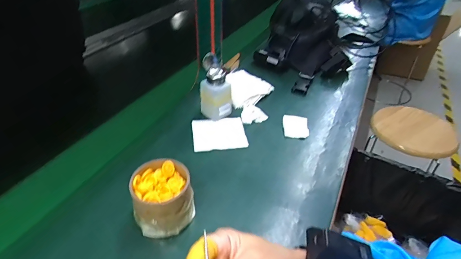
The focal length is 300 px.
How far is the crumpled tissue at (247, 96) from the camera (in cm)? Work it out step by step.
Endpoints: (245, 70), (245, 124)
True span ≈ 12.7 cm
Span in pixels = 124 - 70 = 54 px
Distance from the camera = focal length * true span / span in pixels = 300 * 12.7 / 54 = 70.6 cm
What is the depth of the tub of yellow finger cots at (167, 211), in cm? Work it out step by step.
Endpoints: (162, 158), (161, 238)
True span ≈ 11.5 cm
Span in pixels = sqrt((162 - 161)^2 + (238 - 158)^2) = 80 px
Distance from the camera = focal length * true span / span in pixels = 300 * 11.5 / 80 = 43.1 cm
